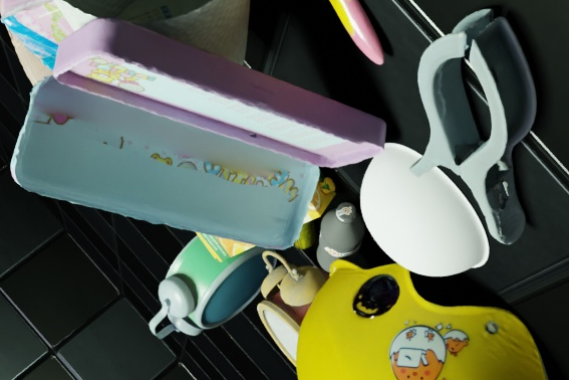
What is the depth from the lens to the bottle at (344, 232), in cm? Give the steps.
Opposite edges: (328, 211), (328, 271)
True size parallel to the image plane ≈ 5.1 cm
Size in the image = 271 - 211 = 60 px
Focal length ≈ 920 px
Depth = focal length · true size / size in the image = 920 · 5.1 / 60 = 78.2 cm
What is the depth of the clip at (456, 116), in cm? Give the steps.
Opposite edges: (504, 18), (491, 236)
True size parallel to the image plane ≈ 12.1 cm
Size in the image = √((504 - 491)² + (236 - 18)²) = 218 px
Depth = focal length · true size / size in the image = 920 · 12.1 / 218 = 51.1 cm
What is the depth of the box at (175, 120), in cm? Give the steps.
Opposite edges: (56, 56), (378, 153)
True size parallel to the image plane ≈ 21.6 cm
Size in the image = √((378 - 56)² + (153 - 56)²) = 336 px
Depth = focal length · true size / size in the image = 920 · 21.6 / 336 = 59.1 cm
